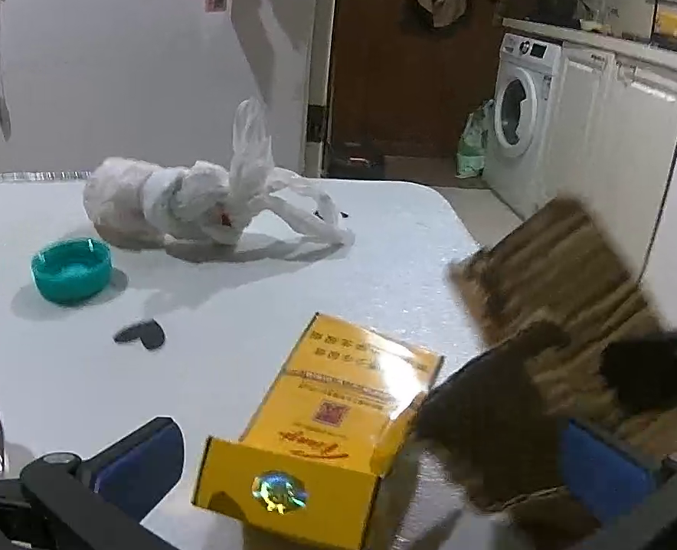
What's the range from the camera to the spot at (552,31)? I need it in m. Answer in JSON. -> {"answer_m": 2.254}
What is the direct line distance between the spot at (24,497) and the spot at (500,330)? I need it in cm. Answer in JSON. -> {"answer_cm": 15.1}
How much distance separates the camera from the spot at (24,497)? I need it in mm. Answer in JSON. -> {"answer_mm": 85}
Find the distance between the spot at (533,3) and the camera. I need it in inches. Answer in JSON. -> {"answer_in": 113.7}
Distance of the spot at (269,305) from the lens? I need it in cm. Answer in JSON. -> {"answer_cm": 31.5}
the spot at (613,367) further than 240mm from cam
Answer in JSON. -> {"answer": false}
